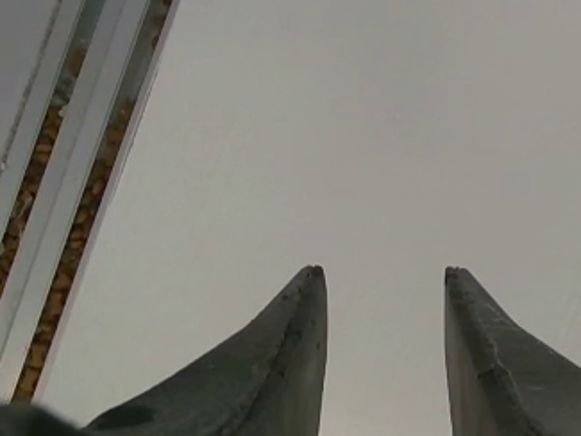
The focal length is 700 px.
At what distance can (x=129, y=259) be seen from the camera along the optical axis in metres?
0.279

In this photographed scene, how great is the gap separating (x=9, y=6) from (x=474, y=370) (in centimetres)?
27.0

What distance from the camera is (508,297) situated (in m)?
0.259

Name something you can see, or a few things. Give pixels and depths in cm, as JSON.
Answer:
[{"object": "metal rail", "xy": [84, 125], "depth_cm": 30.4}]

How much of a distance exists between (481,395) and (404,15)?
7.97 inches

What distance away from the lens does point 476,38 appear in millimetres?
255

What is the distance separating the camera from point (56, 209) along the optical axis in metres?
0.305

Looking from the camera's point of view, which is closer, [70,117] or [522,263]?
[522,263]

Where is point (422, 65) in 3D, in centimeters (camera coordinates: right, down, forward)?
(5.0, -5.8, 25.9)

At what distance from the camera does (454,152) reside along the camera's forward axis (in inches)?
10.18

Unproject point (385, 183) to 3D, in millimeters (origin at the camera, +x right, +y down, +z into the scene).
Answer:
(36, -13, 263)

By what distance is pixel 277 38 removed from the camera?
26.6cm

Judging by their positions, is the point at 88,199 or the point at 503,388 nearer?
the point at 503,388

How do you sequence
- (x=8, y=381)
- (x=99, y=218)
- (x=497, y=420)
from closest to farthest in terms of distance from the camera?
1. (x=497, y=420)
2. (x=99, y=218)
3. (x=8, y=381)

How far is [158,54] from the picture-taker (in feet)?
0.909

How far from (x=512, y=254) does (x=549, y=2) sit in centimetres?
9.7

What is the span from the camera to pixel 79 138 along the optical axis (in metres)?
0.305

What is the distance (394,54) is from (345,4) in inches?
1.04
